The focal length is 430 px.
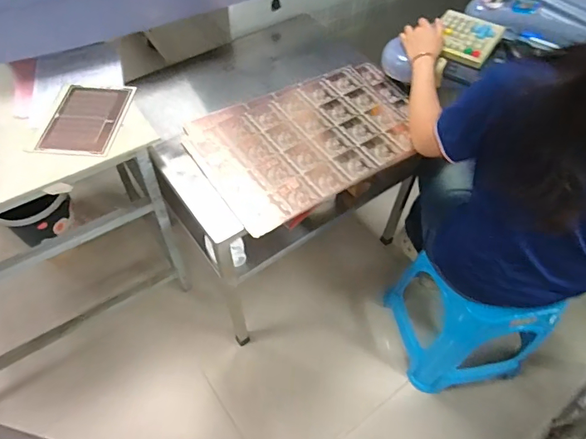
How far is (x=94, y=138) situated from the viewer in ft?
3.104

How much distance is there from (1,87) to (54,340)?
73.9 centimetres

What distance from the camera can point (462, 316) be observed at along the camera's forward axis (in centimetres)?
107.7

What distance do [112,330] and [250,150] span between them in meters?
0.774

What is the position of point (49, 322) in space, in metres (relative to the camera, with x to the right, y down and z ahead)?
(-0.799, 0.338, 1.403)

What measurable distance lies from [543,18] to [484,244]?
25.97 inches

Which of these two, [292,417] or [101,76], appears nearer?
[101,76]

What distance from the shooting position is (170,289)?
1389 mm

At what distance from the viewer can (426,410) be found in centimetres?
126.2

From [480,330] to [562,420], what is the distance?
0.462 metres

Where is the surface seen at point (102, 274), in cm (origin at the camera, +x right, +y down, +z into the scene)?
(-65.4, 19.0, 146.7)

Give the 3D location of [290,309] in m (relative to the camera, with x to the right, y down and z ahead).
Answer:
(-0.008, 0.304, 1.443)

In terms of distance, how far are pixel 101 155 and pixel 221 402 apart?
0.843 meters

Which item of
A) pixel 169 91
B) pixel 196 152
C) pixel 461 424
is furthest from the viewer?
pixel 461 424

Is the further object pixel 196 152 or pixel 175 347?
pixel 175 347

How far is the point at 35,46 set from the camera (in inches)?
40.60

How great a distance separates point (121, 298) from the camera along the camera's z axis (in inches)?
53.69

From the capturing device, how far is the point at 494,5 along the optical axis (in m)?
1.116

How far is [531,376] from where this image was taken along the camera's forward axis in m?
1.334

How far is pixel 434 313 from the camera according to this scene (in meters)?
1.358

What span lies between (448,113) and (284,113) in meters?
0.423

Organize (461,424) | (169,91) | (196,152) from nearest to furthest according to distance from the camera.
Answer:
(196,152)
(169,91)
(461,424)

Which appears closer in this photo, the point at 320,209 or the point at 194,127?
the point at 194,127
